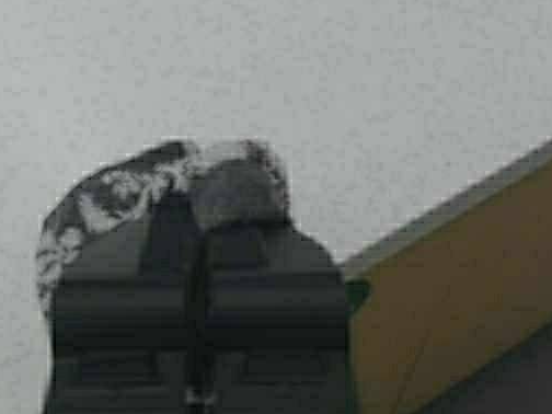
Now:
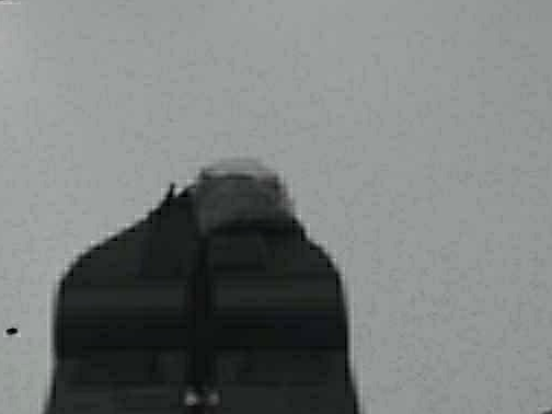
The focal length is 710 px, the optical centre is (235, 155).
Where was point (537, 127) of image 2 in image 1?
out of view
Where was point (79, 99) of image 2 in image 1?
out of view
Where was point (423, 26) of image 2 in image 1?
out of view
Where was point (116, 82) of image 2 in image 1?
out of view
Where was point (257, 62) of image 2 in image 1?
out of view
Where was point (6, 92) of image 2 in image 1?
out of view
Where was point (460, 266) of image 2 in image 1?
out of view
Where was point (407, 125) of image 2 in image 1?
out of view
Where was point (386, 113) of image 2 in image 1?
out of view
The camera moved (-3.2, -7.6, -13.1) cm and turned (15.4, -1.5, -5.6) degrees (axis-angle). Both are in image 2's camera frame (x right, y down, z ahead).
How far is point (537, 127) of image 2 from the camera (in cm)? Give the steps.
In image 1: out of view, so can't triangulate
Depth ≈ 80.0 cm
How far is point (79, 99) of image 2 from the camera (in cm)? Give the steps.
In image 1: out of view, so can't triangulate
Depth ≈ 86.5 cm
